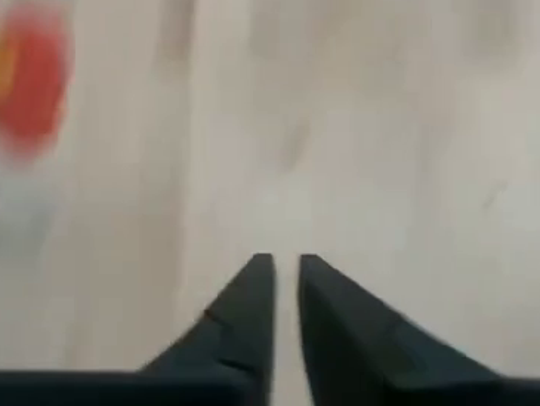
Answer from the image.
Prompt: Find the distance between the spot at pixel [277, 234] and the camera. In centimeters, please.
Response: 30.6 centimetres

Prompt: So how far away from us is the spot at pixel [277, 265] in this picture? In centimeters, please.
Response: 30.1 centimetres

Prompt: How far is the spot at pixel [392, 51] from where the picture was taken? In centimeters, please.
Response: 32.5 centimetres

Prompt: camera to the spot at pixel [370, 279] distance pls
In centimeters, please.
Response: 29.8 centimetres

